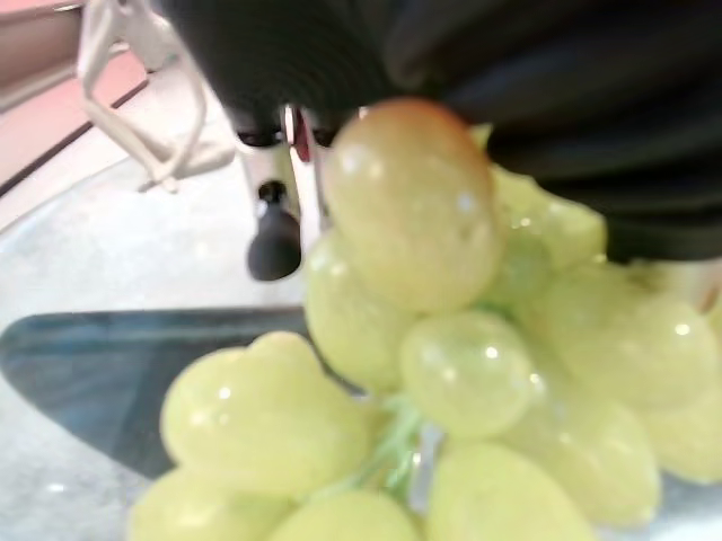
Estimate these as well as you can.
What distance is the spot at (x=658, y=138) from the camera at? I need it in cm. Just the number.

4.8

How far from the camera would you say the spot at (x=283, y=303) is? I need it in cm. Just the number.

23.4

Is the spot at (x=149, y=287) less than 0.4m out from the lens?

yes

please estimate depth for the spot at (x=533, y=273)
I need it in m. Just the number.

0.083

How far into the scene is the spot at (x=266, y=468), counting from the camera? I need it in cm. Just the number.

7.9

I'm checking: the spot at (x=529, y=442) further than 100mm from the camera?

no

